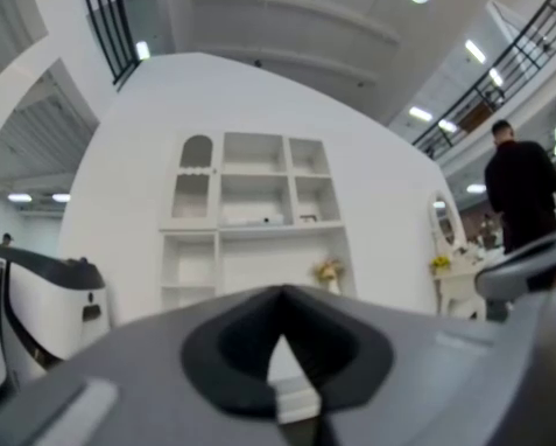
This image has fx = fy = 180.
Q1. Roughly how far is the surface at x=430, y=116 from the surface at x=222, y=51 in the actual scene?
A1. 689.0 centimeters.

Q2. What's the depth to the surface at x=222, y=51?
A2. 294.4 centimeters.

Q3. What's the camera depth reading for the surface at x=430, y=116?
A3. 423.7 centimeters.

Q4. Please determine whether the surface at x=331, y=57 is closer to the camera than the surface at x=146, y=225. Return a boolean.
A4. False

